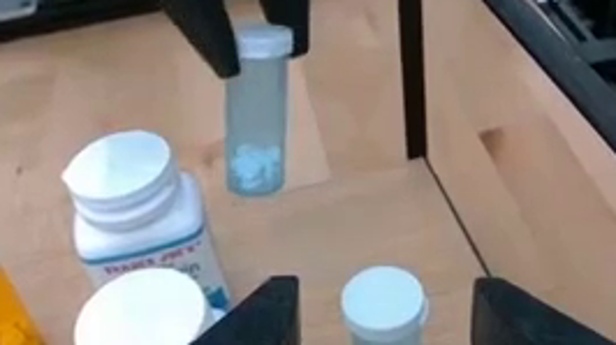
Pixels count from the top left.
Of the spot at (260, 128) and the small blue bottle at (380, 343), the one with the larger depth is the spot at (260, 128).
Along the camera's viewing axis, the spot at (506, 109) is 24 centimeters out.
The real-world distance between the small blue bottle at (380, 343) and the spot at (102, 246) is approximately 11 centimeters.
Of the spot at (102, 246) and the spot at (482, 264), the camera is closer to the spot at (102, 246).
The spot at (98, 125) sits 53 centimeters from the camera.
